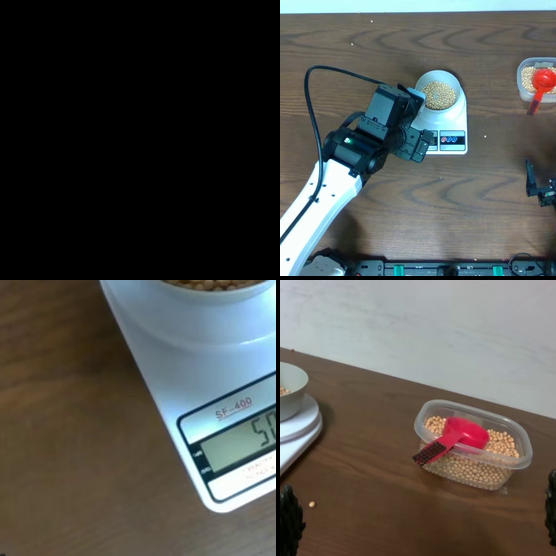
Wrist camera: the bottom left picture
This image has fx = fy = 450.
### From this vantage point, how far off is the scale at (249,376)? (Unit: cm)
Approx. 25 centimetres

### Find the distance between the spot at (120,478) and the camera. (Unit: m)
Approx. 0.28 metres

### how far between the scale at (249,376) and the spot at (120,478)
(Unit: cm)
Approx. 10 centimetres

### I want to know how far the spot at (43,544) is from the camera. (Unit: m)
Approx. 0.28 metres

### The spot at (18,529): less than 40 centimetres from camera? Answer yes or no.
Yes

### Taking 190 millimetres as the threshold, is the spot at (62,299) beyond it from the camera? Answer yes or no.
Yes

